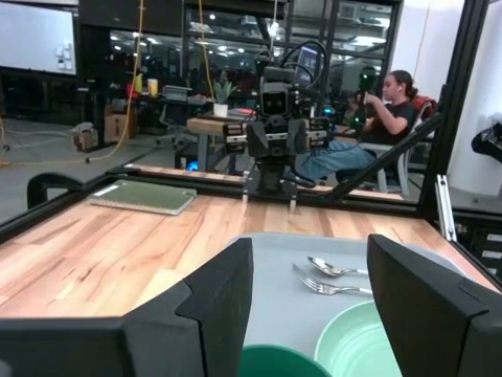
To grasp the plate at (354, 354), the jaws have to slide right.
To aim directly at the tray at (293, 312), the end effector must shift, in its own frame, down.
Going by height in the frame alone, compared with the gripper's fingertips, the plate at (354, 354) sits lower.
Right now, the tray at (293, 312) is 313 millimeters from the gripper tips.
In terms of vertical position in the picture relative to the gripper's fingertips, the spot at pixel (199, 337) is further down.
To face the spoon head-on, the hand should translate 51 millimeters right and 216 millimeters down.
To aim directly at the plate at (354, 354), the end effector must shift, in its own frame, down.
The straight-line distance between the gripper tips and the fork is 363 millimeters.
